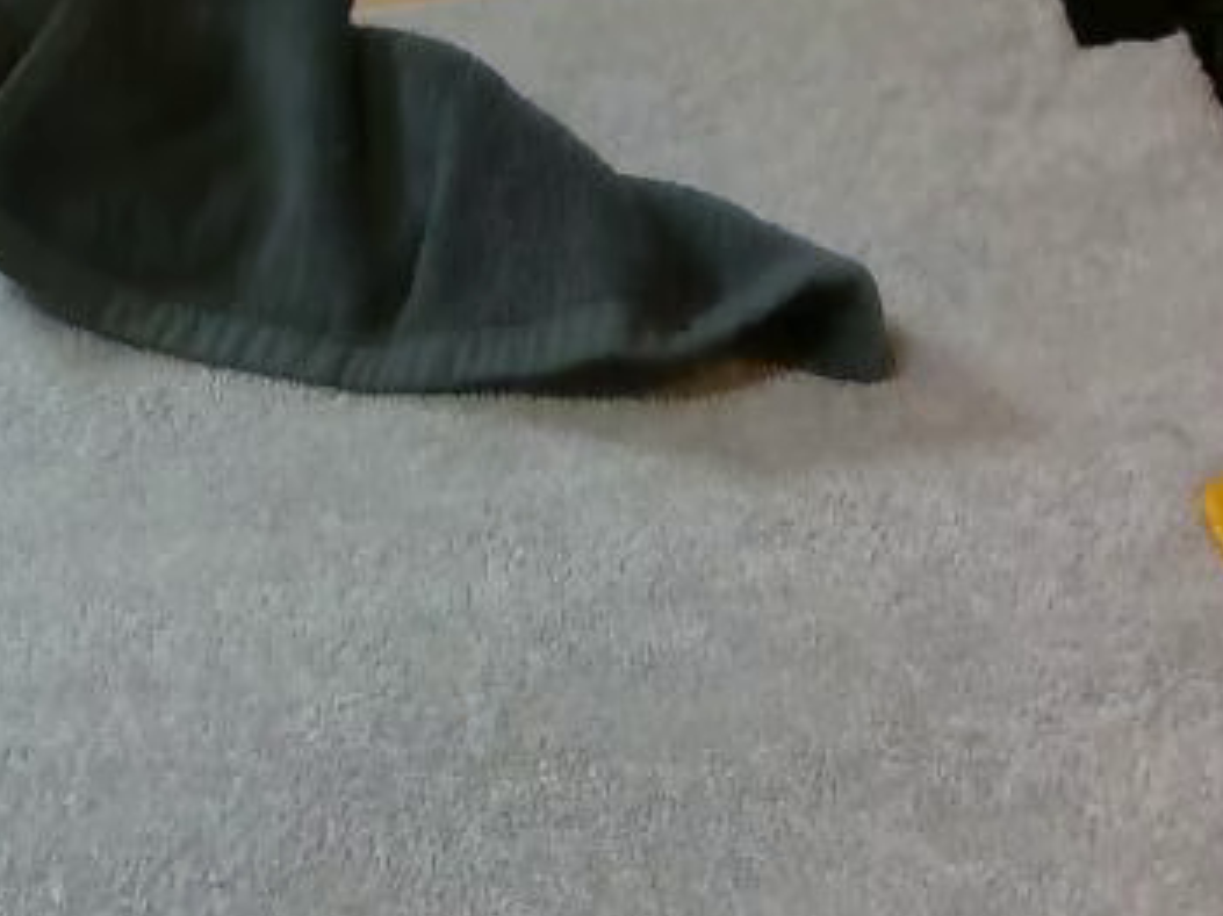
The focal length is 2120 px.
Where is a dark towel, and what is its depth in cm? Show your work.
Position in the image: (224, 172)
Endpoints: (291, 374), (479, 64)
Apparent size = √((479 - 291)² + (374 - 64)²) = 363 px
Physical size ≈ 9.9 cm
Depth = focal length × physical size / apparent size = 2120 × 9.9 / 363 = 57.8 cm
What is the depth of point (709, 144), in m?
0.580
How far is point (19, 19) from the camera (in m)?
0.569
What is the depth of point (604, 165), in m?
0.536
